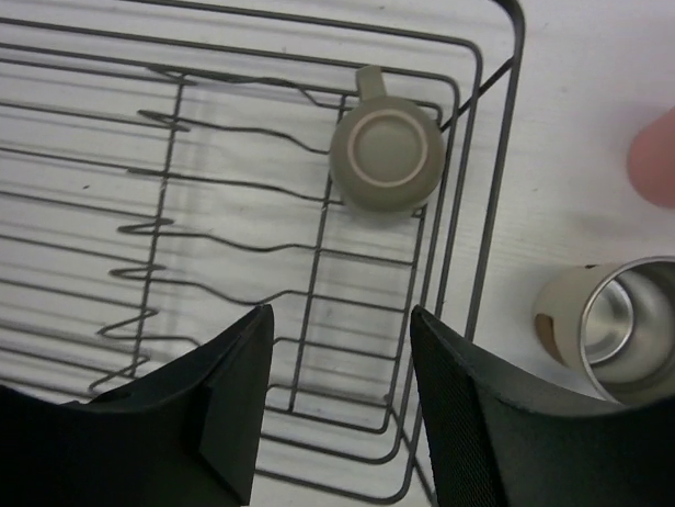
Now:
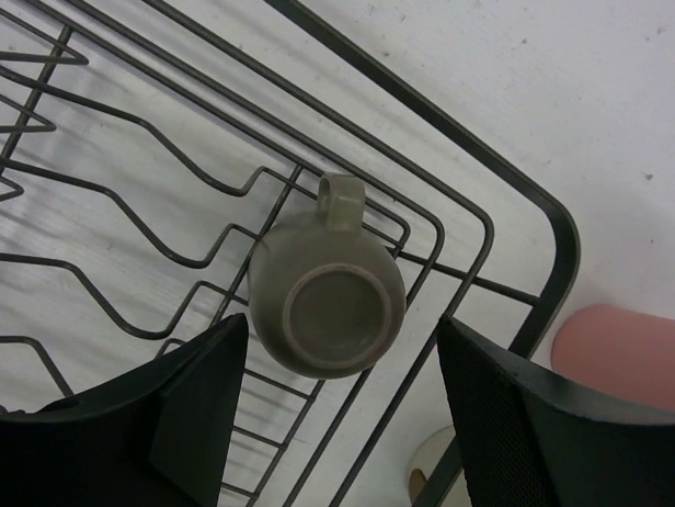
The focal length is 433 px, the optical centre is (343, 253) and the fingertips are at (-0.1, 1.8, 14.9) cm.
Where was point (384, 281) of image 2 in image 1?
[409, 113]
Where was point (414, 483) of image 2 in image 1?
[542, 329]
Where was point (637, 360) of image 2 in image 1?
out of view
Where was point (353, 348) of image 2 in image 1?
[409, 166]
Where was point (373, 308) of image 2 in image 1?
[409, 132]
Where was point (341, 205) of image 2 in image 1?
[365, 81]
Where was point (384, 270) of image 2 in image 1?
[406, 107]
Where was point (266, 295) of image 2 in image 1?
[339, 165]
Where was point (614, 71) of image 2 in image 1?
out of view
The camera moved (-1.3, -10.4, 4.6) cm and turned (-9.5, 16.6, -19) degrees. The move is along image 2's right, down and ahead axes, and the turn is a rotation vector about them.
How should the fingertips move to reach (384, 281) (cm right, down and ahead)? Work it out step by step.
Match in image 1: (409, 113)
Lens distortion: small
With the camera's turn undone = (409, 113) rotated by (9.5, -16.6, 19) degrees = (341, 43)
Shift in y = 43 - 281 = -238 px
Pixels from centre = 43 - 253 = -210 px
Depth = (focal length * move down - pixels from centre * move ahead) / shift = (433 * (-10.4) - (-210) * 4.6) / (-238) = (-4503.2 - (-966)) / (-238) = -3537.2 / (-238) = 14.9 cm
Right of the camera = (x - centre x) * depth / focal length = (384 - 343) * 14.9 / 433 = 1.4 cm
Down from the camera = (y - centre y) * depth / focal length = (281 - 253) * 14.9 / 433 = 1.0 cm
Offset = (right, down, depth) - fingertips = (1.4, 1.0, 14.9) - (-0.1, 1.8, 14.9) = (1.5, -0.8, 0.0) cm
Between the fingers? maybe
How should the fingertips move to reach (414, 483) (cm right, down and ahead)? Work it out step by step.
Match in image 1: (542, 329)
Lens distortion: small
With the camera's turn undone = (542, 329) rotated by (9.5, -16.6, 19) degrees = (384, 289)
Shift in y = 289 - 483 = -194 px
Pixels from centre = 289 - 253 = 36 px
Depth = (focal length * move down - pixels from centre * move ahead) / shift = (433 * (-10.4) - 36 * 4.6) / (-194) = (-4503.2 - 165.6) / (-194) = -4668.8 / (-194) = 24.1 cm
Right of the camera = (x - centre x) * depth / focal length = (414 - 343) * 24.1 / 433 = 4.0 cm
Down from the camera = (y - centre y) * depth / focal length = (483 - 253) * 24.1 / 433 = 12.8 cm
Offset = (right, down, depth) - fingertips = (4.0, 12.8, 24.1) - (-0.1, 1.8, 14.9) = (4.1, 11.0, 9.2) cm
Between the fingers? no
